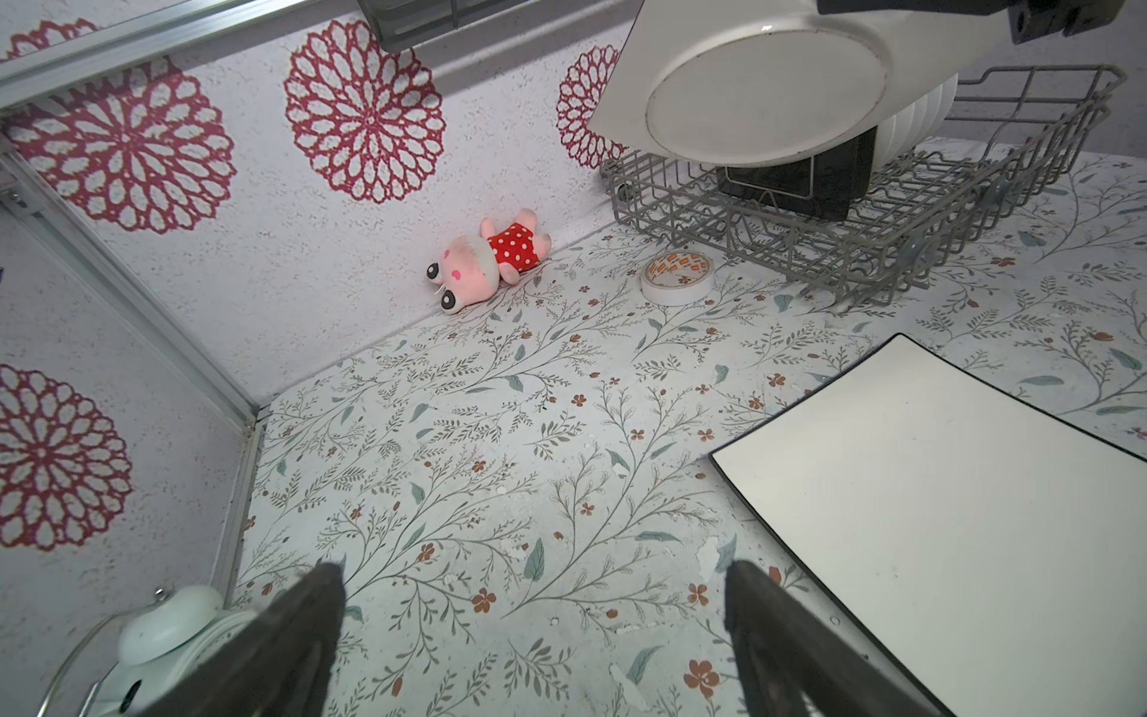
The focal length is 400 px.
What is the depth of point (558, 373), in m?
0.494
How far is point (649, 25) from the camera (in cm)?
26.4
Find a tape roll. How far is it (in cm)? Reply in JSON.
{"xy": [678, 277], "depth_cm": 52.7}
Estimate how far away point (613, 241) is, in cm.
69.6
